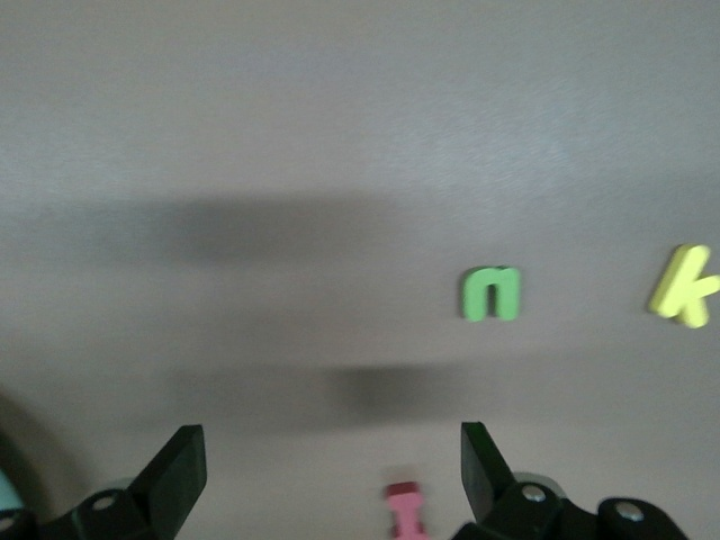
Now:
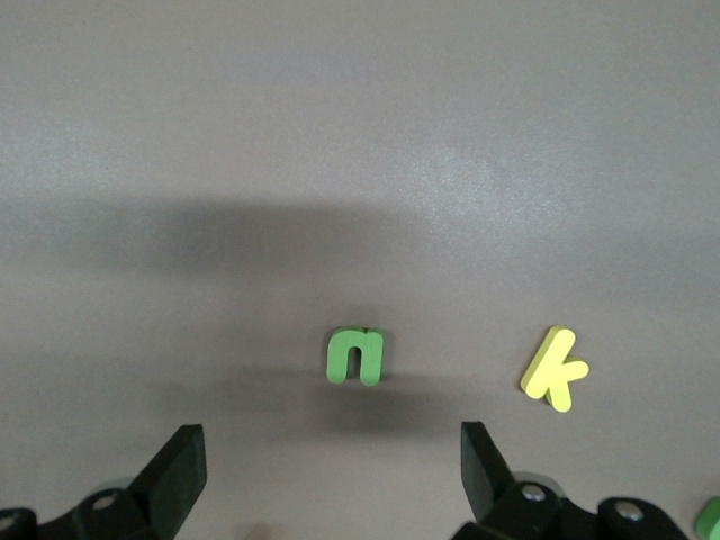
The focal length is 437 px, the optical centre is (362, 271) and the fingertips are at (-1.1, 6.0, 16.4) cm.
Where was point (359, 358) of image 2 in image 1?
[494, 295]
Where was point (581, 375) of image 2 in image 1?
[713, 289]
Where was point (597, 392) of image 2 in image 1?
out of view
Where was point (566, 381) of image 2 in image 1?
[700, 297]
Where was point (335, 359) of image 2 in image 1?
[473, 298]
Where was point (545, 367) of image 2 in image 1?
[677, 285]
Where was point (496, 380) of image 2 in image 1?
[628, 303]
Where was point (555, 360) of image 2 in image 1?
[687, 278]
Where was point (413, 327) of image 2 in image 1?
[544, 260]
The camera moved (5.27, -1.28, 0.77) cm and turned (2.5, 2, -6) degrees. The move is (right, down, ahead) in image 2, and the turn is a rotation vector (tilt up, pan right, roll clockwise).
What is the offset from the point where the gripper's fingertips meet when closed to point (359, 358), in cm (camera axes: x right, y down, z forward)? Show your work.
Same point in image 1: (494, 295)
Lens distortion: small
Corrected for the turn = (494, 295) rotated by (-2.5, -2, 6) degrees = (474, 327)
Shift in x = 474 − 359 = 115 px
Pixels from centre = 474 − 362 = 112 px
Depth = (focal length × move right − pixels from centre × move ahead) / shift = (437 × 5.27 − 112 × 0.77) / 115 = (2302.99 − 86.24) / 115 = 2216.75 / 115 = 19.3 cm
Right of the camera = (x − centre x) × depth / focal length = (359 − 362) × 19.3 / 437 = -0.1 cm
Down from the camera = (y − centre y) × depth / focal length = (358 − 271) × 19.3 / 437 = 3.8 cm
Offset = (right, down, depth) − fingertips = (-0.1, 3.8, 19.3) − (-1.1, 6.0, 16.4) = (1.0, -2.2, 2.9) cm
Between the fingers? no
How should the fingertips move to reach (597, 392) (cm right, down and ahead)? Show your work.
Same point in image 1: out of view, so can't triangulate
Estimated depth ≈ 19.5 cm
Right of the camera = (x − centre x) × depth / focal length = (597 − 362) × 19.5 / 437 = 10.5 cm
Down from the camera = (y − centre y) × depth / focal length = (392 − 271) × 19.5 / 437 = 5.4 cm
Offset = (right, down, depth) − fingertips = (10.5, 5.4, 19.5) − (-1.1, 6.0, 16.4) = (11.6, -0.6, 3.1) cm
Between the fingers? no
